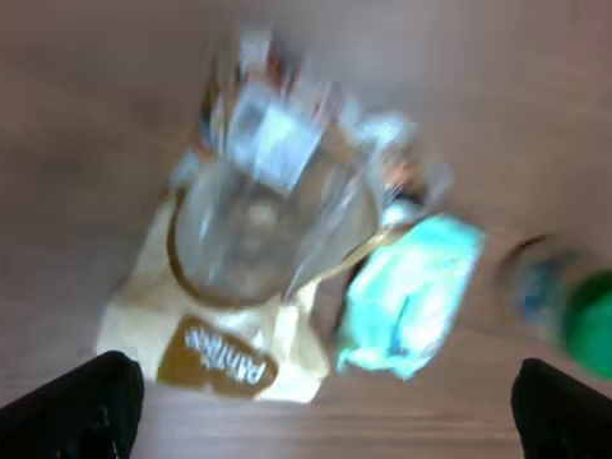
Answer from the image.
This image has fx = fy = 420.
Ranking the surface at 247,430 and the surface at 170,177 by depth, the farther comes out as the surface at 247,430.
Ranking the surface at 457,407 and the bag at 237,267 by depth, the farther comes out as the surface at 457,407.
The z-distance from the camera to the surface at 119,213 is 26cm.
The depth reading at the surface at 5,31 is 22cm.
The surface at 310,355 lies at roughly 27cm from the camera.
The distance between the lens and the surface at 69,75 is 23cm.
